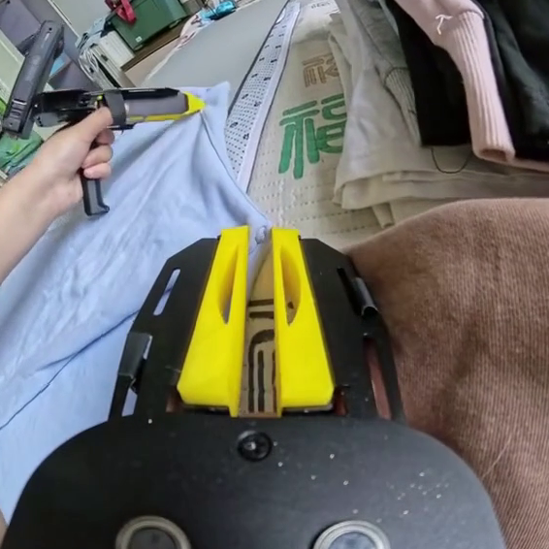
Q: Has pixel x=311, y=111 got more than 550 mm of space between it and the camera?
A: no
Q: What's the range from the camera to pixel x=93, y=149, in mm?
A: approx. 229 mm
Q: Does the camera see pixel x=167, y=40 from a shorter distance than pixel x=312, y=142?
A: no
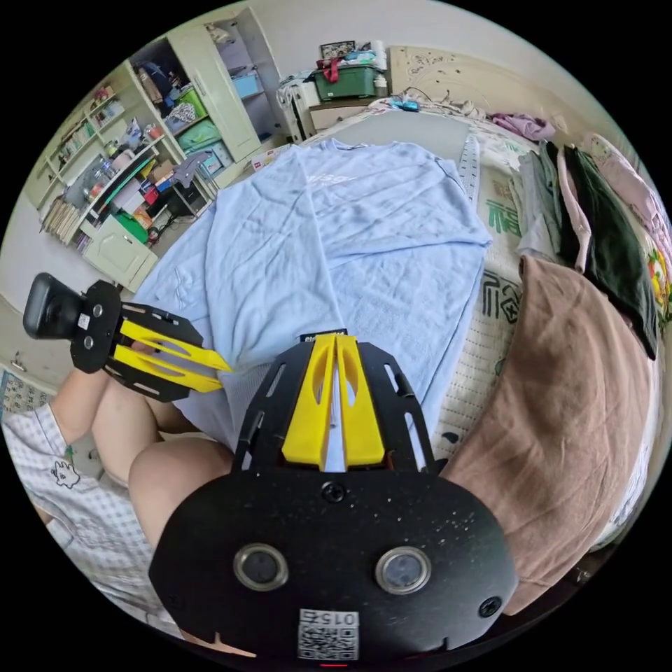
Q: Has pixel x=328, y=312 got more than 540 mm of space between it and the camera?
A: no
Q: What's the range from the camera to pixel x=201, y=320, in mm?
A: approx. 248 mm
Q: Does the camera see pixel x=244, y=213 from a shorter distance than pixel x=378, y=300?
A: no
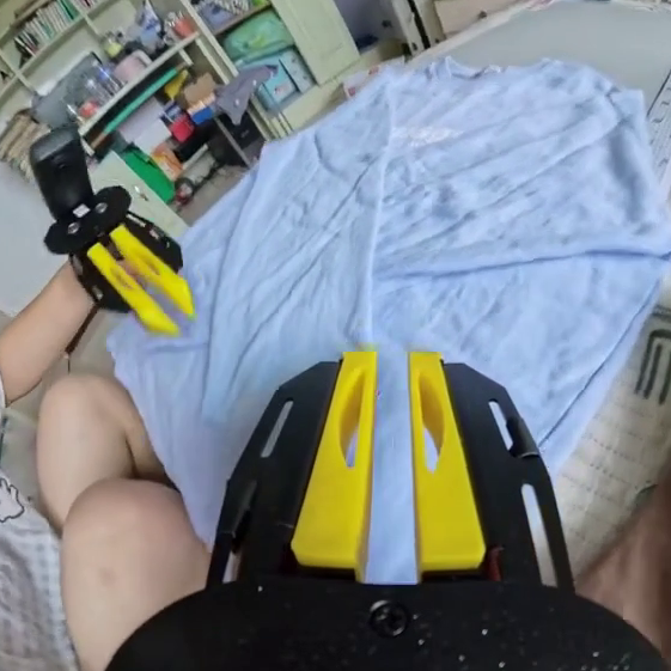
Q: Has pixel x=284, y=215 got more than 200 mm of space between it and the camera?
A: yes
Q: What's the range from the camera to pixel x=641, y=141, in mm?
A: approx. 216 mm
Q: Does the camera see pixel x=560, y=194 from a shorter distance than pixel x=572, y=537?
A: no
